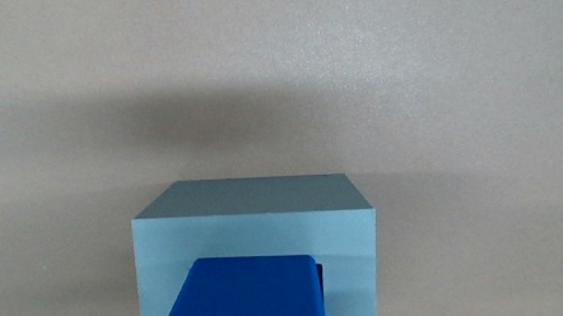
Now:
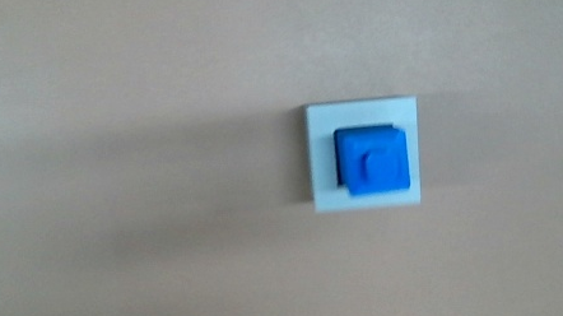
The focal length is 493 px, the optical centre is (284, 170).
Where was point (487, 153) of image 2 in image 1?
[500, 290]
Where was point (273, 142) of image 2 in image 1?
[108, 253]
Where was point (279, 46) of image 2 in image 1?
[121, 78]
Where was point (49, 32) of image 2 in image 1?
out of view
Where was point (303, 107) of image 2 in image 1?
[166, 194]
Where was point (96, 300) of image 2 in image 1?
out of view
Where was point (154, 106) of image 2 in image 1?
out of view
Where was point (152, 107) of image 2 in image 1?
out of view
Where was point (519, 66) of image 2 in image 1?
out of view
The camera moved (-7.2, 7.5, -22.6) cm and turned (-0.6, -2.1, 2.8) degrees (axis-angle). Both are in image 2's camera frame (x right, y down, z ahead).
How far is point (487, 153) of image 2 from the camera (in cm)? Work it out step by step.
Match in image 1: (500, 290)
Lens distortion: small
Corrected for the turn = (500, 290) rotated by (0.6, 2.1, -2.8) degrees = (527, 275)
Shift in y = 275 - 153 = 122 px
Pixels from centre = 275 - 170 = 105 px
Depth = (focal length * move down - pixels from centre * move ahead) / shift = (493 * 7.5 - 105 * (-22.6)) / 122 = (3697.5 - (-2373)) / 122 = 6070.5 / 122 = 49.8 cm
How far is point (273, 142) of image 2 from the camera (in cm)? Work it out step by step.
Match in image 1: (108, 253)
Lens distortion: small
Corrected for the turn = (108, 253) rotated by (0.6, 2.1, -2.8) degrees = (132, 255)
Shift in x = 132 - 273 = -141 px
Pixels from centre = 132 - 284 = -152 px
Depth = (focal length * move right - pixels from centre * move ahead) / shift = (493 * (-7.2) - (-152) * (-22.6)) / (-141) = (-3549.6 - 3435.2) / (-141) = -6984.8 / (-141) = 49.5 cm
